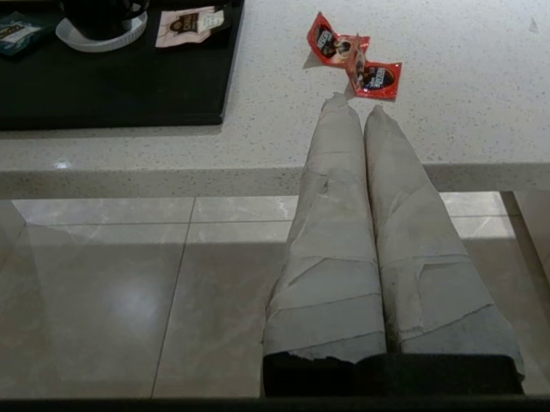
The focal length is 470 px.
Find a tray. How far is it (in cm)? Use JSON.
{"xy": [56, 88], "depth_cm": 48.1}
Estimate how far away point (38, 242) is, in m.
1.447
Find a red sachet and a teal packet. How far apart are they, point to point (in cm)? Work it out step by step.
Red sachet: pixel (373, 75), depth: about 49.0 cm
Teal packet: pixel (14, 34), depth: about 55.2 cm
Offset in the image plane: about 41.9 cm
Depth offset = 55.2 - 49.0 = 6.2 cm
Distance = sqrt(offset in the image plane^2 + depth offset^2) = sqrt(41.9^2 + 6.2^2) = 42.4 cm
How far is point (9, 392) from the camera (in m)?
1.147
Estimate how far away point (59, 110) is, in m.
0.456
